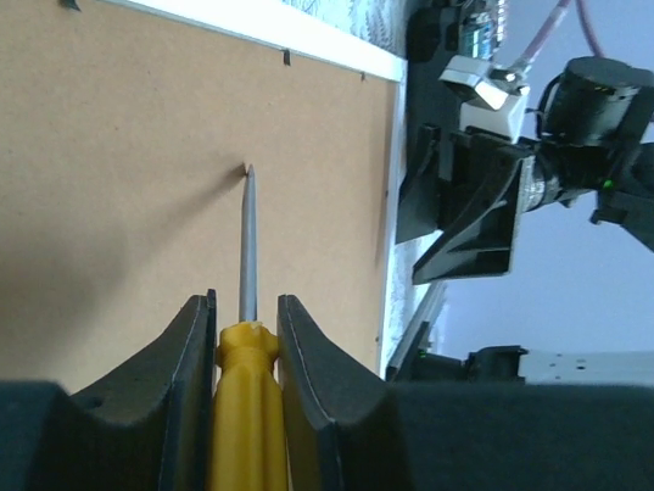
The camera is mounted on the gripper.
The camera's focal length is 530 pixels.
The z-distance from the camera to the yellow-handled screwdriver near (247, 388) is ten centimetres.
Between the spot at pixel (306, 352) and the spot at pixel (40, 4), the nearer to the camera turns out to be the spot at pixel (306, 352).
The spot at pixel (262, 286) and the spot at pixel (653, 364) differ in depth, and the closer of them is the spot at pixel (262, 286).
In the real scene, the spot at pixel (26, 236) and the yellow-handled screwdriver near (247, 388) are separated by seven centimetres, point to point.
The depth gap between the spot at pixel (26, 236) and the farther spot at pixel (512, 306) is eighty-nine centimetres.
